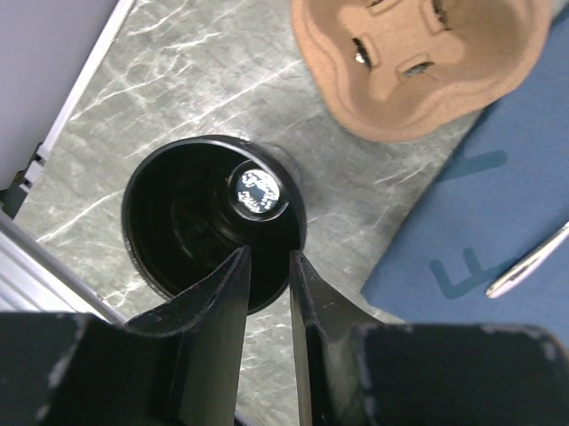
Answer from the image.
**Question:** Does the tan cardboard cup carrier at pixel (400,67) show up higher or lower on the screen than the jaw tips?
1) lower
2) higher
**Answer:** 2) higher

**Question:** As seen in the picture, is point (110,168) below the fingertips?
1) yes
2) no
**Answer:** 2) no

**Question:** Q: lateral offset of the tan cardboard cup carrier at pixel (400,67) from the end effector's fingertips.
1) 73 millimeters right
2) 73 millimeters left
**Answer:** 1) 73 millimeters right

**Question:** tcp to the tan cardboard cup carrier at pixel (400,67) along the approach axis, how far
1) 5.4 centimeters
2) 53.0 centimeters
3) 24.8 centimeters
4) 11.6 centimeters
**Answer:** 4) 11.6 centimeters

